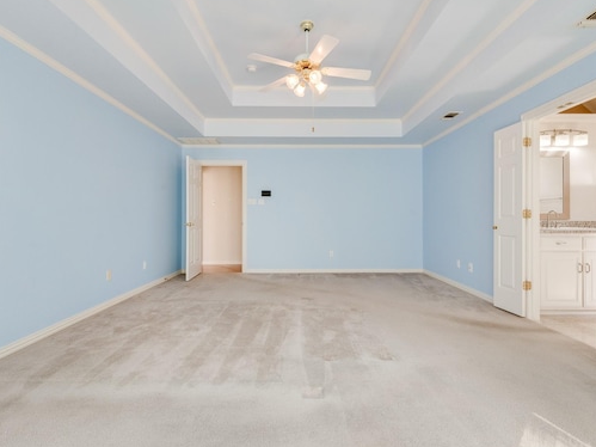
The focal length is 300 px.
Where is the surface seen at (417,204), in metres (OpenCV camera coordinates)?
(2.37, -0.38, 5.98)

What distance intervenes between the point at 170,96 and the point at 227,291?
2.76 meters

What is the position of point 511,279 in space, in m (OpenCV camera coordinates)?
(2.47, 0.63, 3.47)

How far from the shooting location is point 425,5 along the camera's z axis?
261 cm

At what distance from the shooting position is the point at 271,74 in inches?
158

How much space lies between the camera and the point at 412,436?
59.2 inches

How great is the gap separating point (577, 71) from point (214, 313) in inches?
167

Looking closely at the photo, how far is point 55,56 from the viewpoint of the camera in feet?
9.08

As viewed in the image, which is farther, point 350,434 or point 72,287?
point 72,287

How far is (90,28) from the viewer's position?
2415mm

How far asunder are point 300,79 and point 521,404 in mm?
3066

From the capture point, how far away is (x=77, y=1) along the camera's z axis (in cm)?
226

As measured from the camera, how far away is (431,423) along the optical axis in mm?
1596

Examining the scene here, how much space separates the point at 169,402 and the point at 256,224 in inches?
172

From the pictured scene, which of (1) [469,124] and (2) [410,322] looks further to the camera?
(1) [469,124]

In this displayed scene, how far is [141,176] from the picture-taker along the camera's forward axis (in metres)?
4.51

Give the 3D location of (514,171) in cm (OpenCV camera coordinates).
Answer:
(246, -60, 340)

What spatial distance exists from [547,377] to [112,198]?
15.0 feet

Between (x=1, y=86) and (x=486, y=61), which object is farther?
(x=486, y=61)

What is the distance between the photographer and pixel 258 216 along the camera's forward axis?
604cm

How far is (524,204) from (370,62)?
7.96ft

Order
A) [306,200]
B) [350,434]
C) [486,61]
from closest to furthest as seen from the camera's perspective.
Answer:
1. [350,434]
2. [486,61]
3. [306,200]

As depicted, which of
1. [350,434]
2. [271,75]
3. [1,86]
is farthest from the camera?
[271,75]
